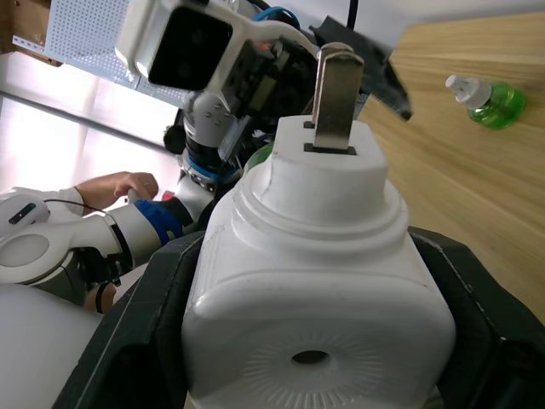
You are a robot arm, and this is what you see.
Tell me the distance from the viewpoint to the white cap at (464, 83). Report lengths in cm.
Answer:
33.2
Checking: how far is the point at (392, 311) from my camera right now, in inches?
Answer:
2.4
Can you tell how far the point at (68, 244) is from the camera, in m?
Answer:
0.298
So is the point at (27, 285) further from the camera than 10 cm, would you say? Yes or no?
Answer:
yes
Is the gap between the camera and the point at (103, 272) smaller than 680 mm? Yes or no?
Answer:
yes
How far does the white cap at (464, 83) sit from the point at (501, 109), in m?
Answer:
0.050
